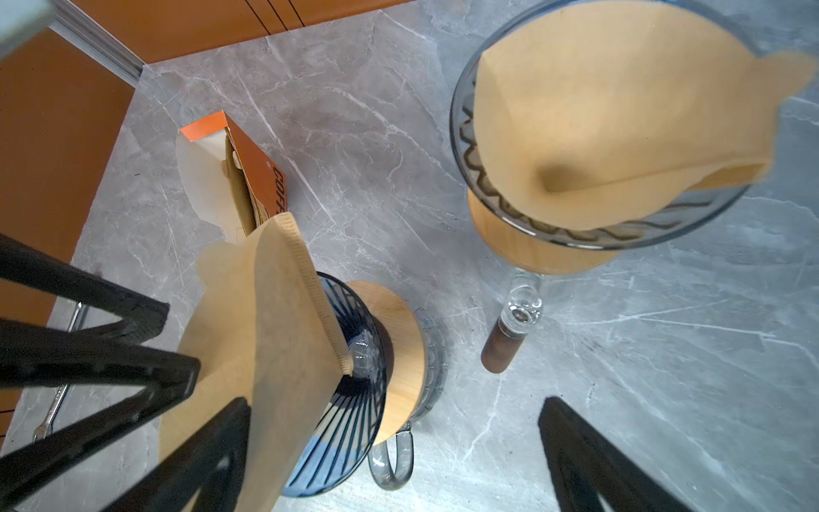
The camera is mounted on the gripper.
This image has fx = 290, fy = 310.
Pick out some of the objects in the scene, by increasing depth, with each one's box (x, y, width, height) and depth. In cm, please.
- small glass vial: [481, 268, 62, 105]; 17.3 cm
- orange cardboard box: [177, 111, 110, 132]; 31.1 cm

